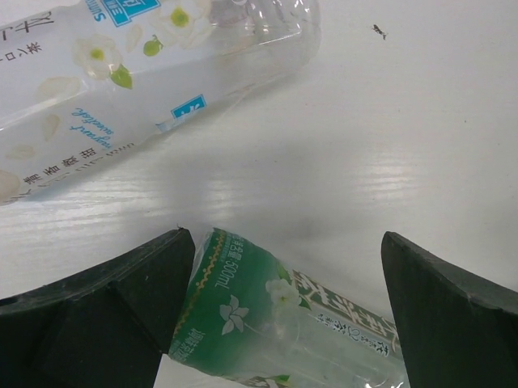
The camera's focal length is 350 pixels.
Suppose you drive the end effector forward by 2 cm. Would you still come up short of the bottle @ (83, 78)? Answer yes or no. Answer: yes
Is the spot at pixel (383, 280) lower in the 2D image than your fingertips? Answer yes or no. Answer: yes
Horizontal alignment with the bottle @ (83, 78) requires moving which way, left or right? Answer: left
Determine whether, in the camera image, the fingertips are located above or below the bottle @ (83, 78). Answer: below
